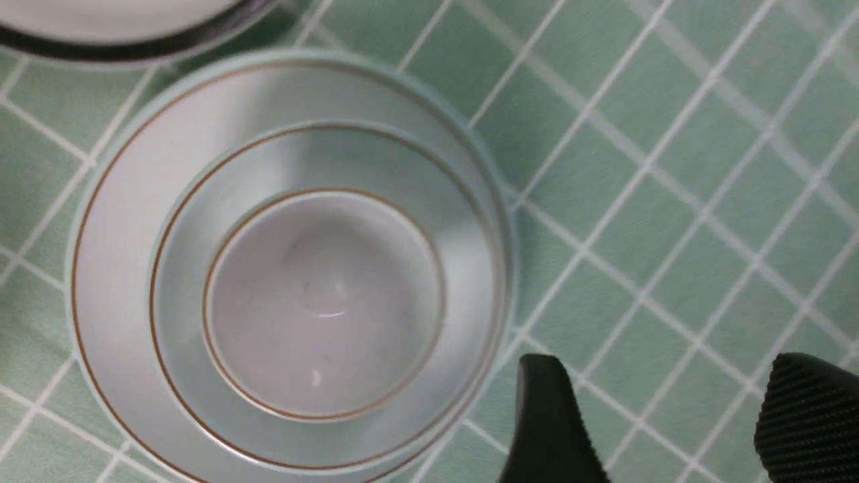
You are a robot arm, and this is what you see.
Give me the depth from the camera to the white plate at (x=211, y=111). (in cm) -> 23.2 centimetres from the camera.
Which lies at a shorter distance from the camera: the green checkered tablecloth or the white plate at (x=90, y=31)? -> The white plate is closer.
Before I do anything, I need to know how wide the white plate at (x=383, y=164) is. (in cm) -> About 14.7 centimetres.
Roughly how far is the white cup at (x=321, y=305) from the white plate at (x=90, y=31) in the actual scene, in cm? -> Straight line: 13.4 centimetres.
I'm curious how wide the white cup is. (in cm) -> Around 10.1 centimetres across.
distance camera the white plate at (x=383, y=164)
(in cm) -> Its depth is about 25.1 centimetres.
